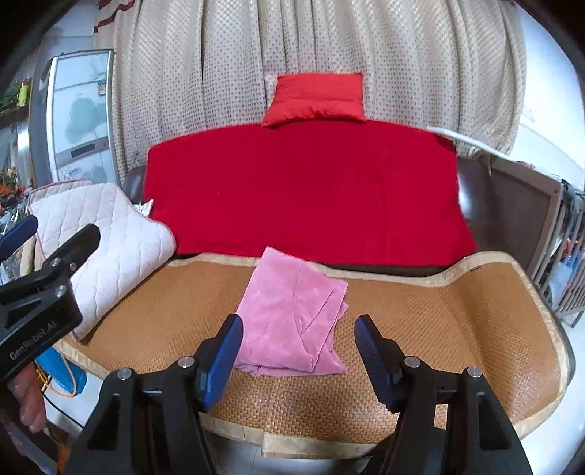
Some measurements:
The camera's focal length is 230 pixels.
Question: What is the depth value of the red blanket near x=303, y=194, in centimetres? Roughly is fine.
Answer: about 74 centimetres

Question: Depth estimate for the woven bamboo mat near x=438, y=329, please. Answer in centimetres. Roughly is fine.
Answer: about 45 centimetres

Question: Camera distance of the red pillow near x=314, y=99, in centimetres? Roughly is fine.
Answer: about 73 centimetres

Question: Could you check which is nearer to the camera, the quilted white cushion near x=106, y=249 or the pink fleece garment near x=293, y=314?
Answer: the pink fleece garment

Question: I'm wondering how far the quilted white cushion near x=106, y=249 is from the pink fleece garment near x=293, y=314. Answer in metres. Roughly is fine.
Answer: about 0.65 metres

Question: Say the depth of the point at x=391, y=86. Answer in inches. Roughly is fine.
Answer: about 30 inches

